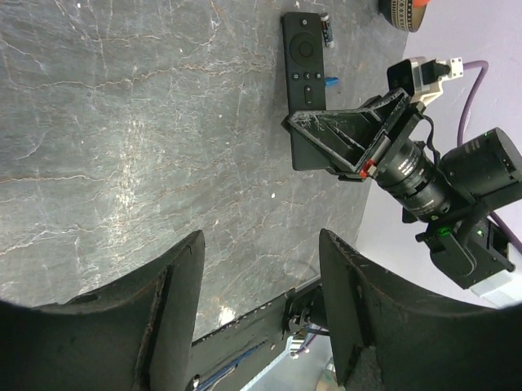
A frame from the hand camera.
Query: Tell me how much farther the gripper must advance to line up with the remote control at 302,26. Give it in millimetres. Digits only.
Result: 248
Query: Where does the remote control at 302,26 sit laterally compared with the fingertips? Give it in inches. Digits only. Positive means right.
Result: 1.6
